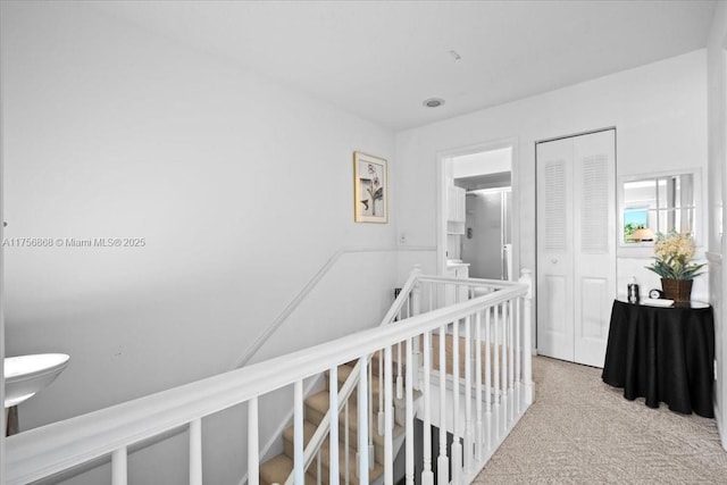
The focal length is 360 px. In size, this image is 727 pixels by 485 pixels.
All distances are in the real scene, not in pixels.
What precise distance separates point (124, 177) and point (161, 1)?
3.45ft

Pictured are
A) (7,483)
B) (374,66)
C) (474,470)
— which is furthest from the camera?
(374,66)

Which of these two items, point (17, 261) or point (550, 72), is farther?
point (550, 72)

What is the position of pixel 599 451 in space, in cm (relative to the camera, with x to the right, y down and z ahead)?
(125, 110, 189)

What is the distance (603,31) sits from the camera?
2375 millimetres

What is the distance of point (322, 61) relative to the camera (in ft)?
9.03

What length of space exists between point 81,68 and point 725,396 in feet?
12.9

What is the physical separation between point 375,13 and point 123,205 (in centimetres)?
195

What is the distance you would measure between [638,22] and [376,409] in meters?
3.24

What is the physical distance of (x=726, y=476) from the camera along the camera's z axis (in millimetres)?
1674

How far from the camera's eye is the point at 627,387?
239 cm

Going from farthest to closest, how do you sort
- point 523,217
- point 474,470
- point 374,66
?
point 523,217
point 374,66
point 474,470

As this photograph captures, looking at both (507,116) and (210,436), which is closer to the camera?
(210,436)

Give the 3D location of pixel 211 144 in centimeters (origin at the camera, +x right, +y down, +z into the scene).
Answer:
(-111, -72, 262)

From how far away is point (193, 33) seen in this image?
2379 mm

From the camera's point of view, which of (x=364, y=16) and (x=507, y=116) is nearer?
(x=364, y=16)

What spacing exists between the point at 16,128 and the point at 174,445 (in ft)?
6.81

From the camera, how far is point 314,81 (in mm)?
3074

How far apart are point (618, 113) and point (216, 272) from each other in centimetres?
342

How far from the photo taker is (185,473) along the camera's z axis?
93.7 inches

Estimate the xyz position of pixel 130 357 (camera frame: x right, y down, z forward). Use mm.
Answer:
(-1431, 703, 2189)

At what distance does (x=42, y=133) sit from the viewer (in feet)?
6.31

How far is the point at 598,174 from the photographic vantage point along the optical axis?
3027 mm
